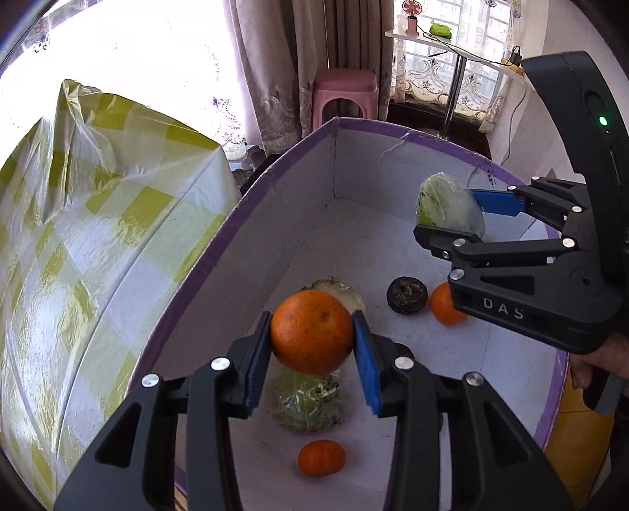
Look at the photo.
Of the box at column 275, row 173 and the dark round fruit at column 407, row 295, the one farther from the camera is the dark round fruit.
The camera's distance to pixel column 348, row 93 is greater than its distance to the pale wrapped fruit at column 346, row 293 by 25.1 in.
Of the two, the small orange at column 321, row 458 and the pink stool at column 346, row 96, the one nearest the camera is the small orange.
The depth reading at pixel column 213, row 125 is 33.5 in.
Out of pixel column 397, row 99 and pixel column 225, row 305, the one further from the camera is pixel column 397, row 99.
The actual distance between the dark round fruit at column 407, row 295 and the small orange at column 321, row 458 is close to 6.3 in.
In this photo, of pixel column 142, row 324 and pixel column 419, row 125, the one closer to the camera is pixel column 142, row 324.
